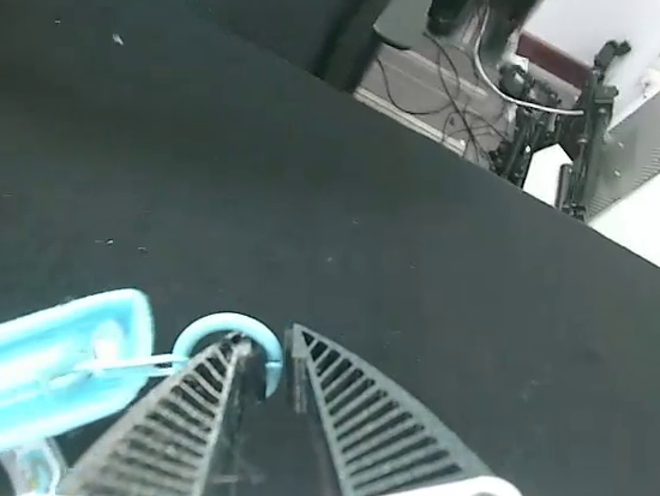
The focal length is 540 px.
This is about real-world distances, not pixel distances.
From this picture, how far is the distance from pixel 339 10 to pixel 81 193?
0.25 metres

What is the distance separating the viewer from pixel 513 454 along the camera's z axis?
343mm

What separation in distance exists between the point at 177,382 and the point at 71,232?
255 millimetres

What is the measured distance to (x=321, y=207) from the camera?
0.38 m

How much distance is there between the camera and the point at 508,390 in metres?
0.36

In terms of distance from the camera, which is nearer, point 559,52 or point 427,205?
point 427,205

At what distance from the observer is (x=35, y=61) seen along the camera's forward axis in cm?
36.9

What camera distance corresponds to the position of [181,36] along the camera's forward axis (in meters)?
0.41

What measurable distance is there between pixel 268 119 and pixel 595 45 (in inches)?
52.24

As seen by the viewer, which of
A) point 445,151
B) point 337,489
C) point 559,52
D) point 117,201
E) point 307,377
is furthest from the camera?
point 559,52

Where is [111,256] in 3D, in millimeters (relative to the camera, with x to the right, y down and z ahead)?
(-132, 5, 327)

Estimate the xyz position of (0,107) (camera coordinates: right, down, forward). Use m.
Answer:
(-0.213, -0.091, 0.349)

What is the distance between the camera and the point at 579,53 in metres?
1.47

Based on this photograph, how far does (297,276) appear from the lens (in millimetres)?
354

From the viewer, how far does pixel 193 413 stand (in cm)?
9.9

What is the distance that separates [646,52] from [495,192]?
1.14 m

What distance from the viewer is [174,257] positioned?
0.34m

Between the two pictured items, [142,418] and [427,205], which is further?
[427,205]

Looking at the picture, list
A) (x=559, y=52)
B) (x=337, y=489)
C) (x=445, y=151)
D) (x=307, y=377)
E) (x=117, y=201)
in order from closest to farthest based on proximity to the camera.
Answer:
(x=337, y=489), (x=307, y=377), (x=117, y=201), (x=445, y=151), (x=559, y=52)

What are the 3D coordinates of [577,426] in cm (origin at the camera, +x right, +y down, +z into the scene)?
(16.2, 11.7, 36.2)

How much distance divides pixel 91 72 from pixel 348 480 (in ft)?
1.22

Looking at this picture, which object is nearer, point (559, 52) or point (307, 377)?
point (307, 377)

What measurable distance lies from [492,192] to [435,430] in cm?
35.5
